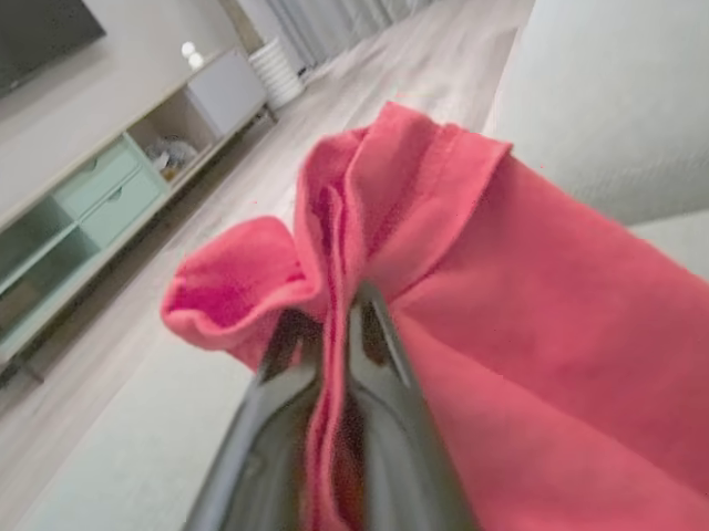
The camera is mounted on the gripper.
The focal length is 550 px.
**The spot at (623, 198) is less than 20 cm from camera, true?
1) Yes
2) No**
2

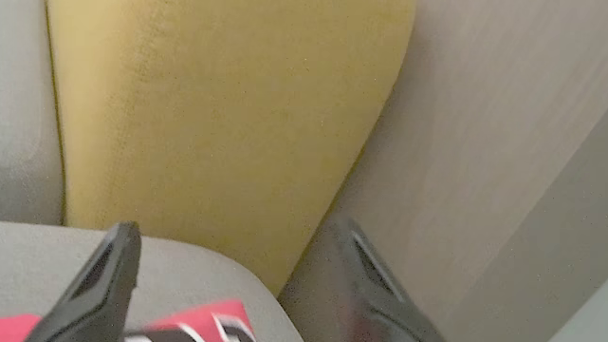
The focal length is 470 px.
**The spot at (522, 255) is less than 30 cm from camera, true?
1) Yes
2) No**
2

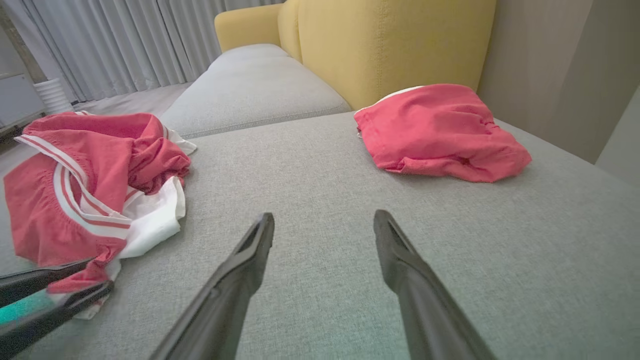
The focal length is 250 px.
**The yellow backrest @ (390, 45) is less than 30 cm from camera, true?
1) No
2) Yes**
1

